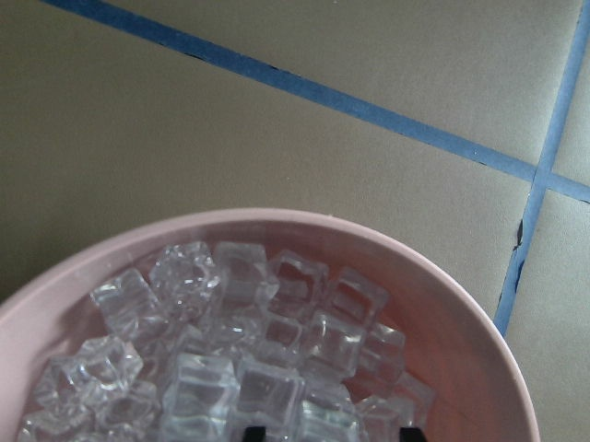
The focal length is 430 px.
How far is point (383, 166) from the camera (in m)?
0.235
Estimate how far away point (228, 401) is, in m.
0.164
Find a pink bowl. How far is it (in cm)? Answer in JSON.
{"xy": [457, 352], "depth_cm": 16.6}
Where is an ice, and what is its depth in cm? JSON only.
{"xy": [301, 276], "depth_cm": 17.9}
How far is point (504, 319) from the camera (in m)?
0.255
